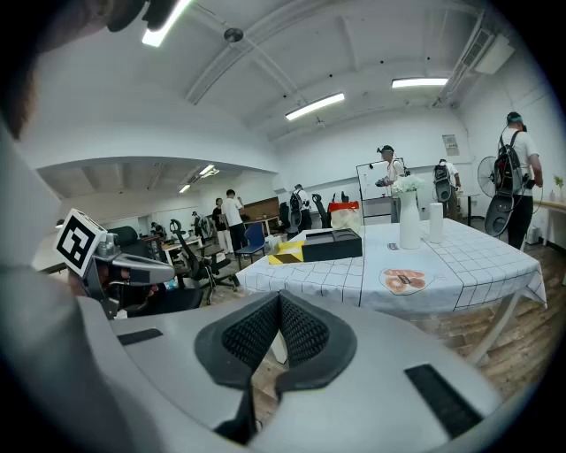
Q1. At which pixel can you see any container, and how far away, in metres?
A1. (331, 245), 0.53 m

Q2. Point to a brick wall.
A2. Not visible

